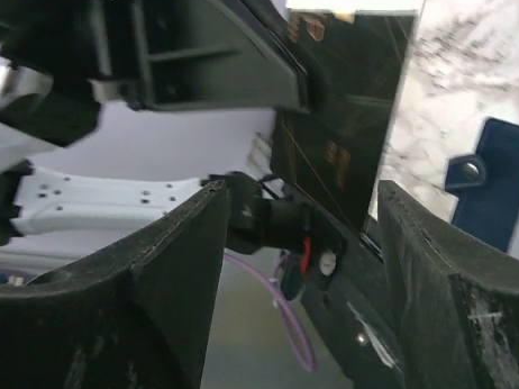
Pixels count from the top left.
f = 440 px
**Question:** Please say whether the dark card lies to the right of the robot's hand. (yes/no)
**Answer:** Yes

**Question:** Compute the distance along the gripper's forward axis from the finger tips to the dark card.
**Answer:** 0.028m

